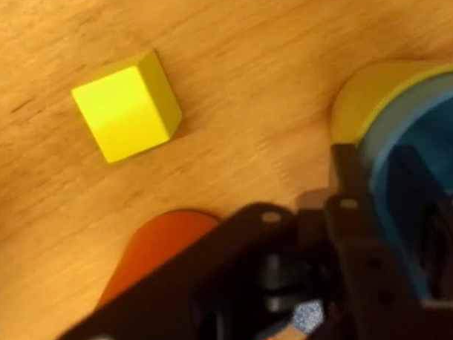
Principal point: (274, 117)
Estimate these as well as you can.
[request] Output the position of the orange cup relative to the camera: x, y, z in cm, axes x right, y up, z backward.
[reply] (-4.5, -5.0, -23.7)
